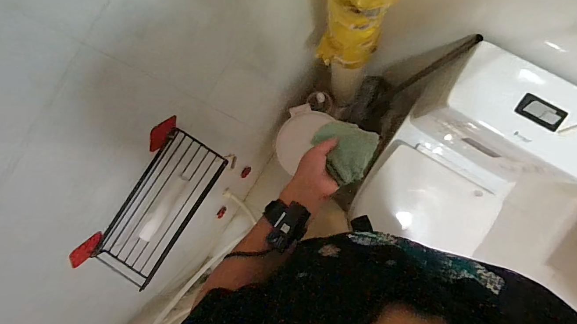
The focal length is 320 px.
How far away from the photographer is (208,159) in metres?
0.601

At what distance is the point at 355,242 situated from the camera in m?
0.354

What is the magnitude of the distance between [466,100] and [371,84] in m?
0.604

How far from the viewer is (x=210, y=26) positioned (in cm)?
51.6

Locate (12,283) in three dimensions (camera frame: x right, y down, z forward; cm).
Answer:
(-40.0, 17.6, 45.9)

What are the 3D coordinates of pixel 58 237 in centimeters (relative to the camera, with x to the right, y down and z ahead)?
(-34.9, 11.5, 48.2)

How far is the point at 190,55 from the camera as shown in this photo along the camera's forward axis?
1.667 feet

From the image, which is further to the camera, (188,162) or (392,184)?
(392,184)

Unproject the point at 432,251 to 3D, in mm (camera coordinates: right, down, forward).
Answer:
(144, 90, 333)

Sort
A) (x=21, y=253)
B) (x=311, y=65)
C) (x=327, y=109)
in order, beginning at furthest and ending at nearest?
(x=327, y=109) > (x=311, y=65) > (x=21, y=253)

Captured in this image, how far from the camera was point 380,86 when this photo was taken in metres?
1.282

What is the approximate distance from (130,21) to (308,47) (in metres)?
0.689

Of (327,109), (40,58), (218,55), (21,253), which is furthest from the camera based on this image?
(327,109)

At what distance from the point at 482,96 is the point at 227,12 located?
0.550 m

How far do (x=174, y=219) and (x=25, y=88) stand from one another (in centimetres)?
37.6

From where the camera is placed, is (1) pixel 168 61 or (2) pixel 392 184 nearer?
(1) pixel 168 61

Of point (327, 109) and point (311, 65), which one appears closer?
point (311, 65)

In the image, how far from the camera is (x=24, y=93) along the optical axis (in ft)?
0.915

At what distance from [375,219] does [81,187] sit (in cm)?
77.7

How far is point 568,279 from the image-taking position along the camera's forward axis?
1373 mm

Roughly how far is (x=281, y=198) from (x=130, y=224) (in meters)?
0.319

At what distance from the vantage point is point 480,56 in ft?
2.251

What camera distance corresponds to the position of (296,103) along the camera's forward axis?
1167 millimetres
